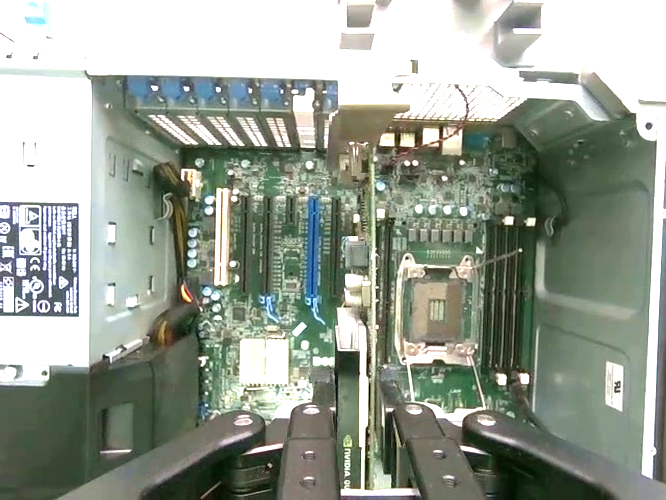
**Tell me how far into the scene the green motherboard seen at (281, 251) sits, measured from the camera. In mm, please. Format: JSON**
{"result_mm": 374}

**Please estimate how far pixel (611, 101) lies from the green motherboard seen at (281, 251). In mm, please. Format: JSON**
{"result_mm": 265}

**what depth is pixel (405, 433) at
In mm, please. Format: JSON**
{"result_mm": 100}

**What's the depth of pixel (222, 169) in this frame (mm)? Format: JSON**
{"result_mm": 373}

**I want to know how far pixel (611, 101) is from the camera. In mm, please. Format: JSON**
{"result_mm": 238}

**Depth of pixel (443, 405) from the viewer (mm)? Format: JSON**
{"result_mm": 381}

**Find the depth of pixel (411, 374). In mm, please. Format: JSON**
{"result_mm": 379}

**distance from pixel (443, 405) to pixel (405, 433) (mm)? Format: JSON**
{"result_mm": 309}

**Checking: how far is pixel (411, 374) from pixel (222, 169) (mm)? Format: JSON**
{"result_mm": 257}

